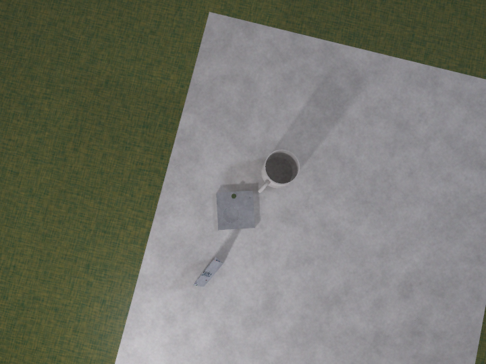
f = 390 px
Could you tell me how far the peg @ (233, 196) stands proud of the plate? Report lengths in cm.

roughly 0.8 centimetres

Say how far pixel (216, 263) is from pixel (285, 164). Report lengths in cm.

roughly 33.1 centimetres

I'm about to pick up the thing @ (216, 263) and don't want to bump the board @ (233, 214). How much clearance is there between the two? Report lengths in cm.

roughly 7.3 centimetres

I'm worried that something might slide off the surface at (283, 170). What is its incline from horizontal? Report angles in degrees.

roughly 0 deg

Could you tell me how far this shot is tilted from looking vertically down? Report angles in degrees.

roughly 5 deg

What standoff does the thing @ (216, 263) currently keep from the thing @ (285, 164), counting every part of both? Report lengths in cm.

roughly 20.7 centimetres

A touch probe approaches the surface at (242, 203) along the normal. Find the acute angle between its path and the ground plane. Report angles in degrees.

roughly 90 deg

